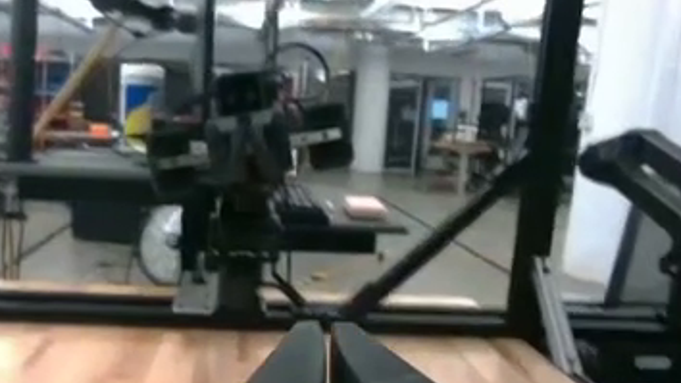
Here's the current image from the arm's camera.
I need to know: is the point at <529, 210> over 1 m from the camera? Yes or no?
No.
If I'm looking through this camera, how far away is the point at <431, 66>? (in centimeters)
428.4 cm.
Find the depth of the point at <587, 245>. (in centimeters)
370.7 cm.
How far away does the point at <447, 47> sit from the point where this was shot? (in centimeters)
428.3 cm.
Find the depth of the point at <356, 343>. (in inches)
3.7 in.
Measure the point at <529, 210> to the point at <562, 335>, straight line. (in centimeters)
15.5 cm.
